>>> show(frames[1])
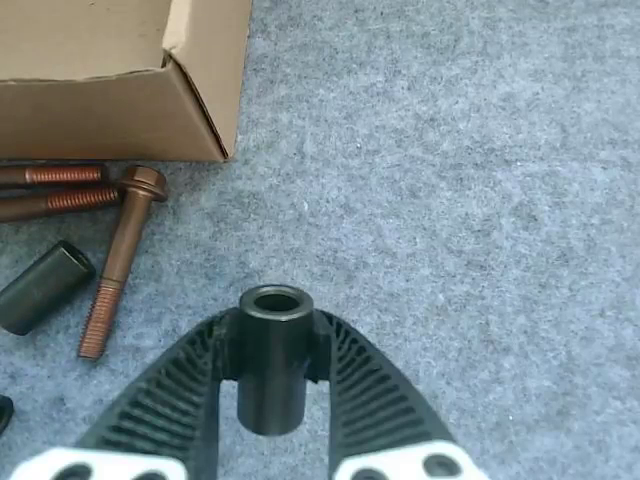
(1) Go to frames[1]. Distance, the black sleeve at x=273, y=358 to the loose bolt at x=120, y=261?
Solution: 0.086 m.
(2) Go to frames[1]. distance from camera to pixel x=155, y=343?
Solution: 0.166 m.
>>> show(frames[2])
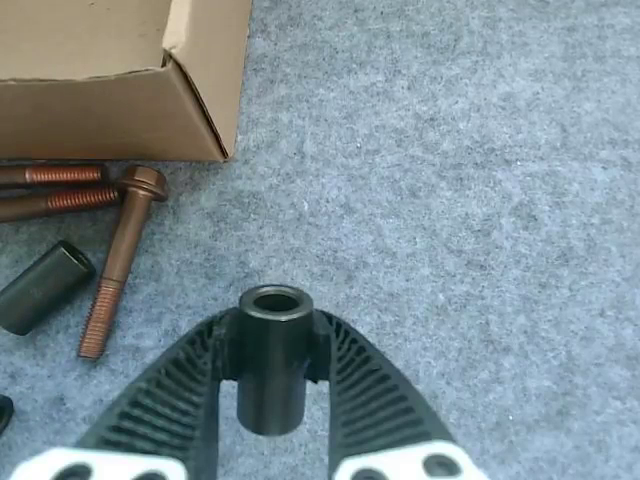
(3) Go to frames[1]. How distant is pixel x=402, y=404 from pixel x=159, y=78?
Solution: 0.109 m.
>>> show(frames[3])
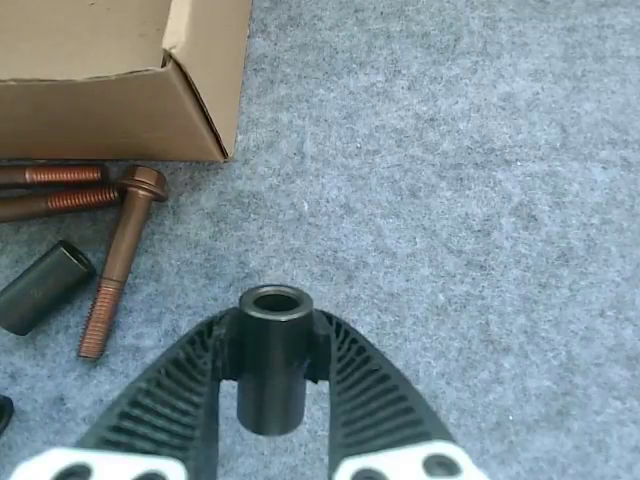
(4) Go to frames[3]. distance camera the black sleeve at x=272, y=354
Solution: 0.110 m.
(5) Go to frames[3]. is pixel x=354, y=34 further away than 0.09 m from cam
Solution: Yes.
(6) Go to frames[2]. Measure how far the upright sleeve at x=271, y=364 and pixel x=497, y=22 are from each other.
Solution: 0.179 m.
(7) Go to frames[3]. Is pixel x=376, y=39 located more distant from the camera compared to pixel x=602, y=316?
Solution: Yes.
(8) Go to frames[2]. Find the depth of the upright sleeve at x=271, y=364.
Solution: 0.111 m.
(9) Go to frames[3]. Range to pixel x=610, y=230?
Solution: 0.170 m.
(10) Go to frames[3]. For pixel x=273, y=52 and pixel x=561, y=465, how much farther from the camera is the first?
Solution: 0.054 m.
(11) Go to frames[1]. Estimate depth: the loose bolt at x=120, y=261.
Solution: 0.168 m.
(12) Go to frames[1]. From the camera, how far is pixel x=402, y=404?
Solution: 0.089 m.
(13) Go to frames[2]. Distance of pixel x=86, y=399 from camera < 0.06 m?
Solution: No.
